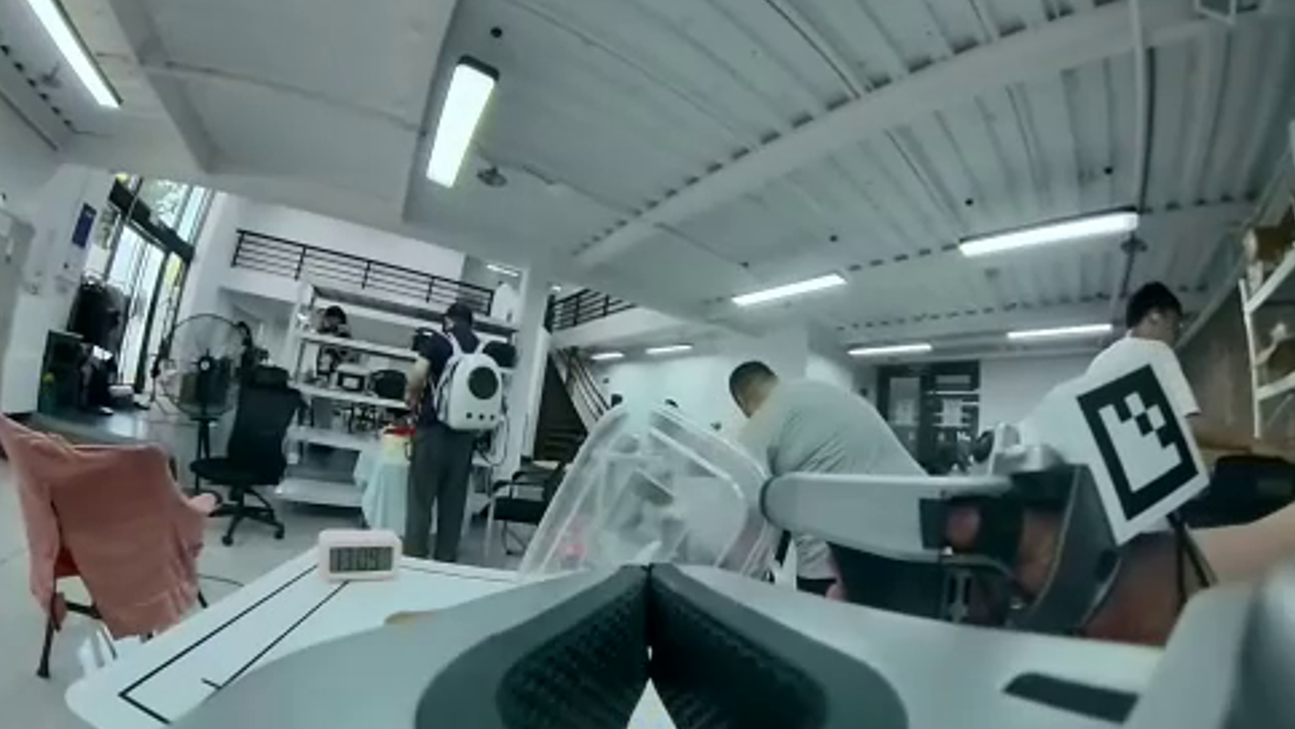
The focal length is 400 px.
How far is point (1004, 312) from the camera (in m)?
3.986
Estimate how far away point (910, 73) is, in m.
1.526
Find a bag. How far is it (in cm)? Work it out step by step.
Pixel: (470, 387)
Opposite edges: (469, 352), (469, 430)
Size in pixels = 430 - 352 = 78 px
True size ≈ 42.8 cm
Distance = focal length · true size / size in pixels = 400 · 42.8 / 78 = 219.5 cm
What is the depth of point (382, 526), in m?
2.107
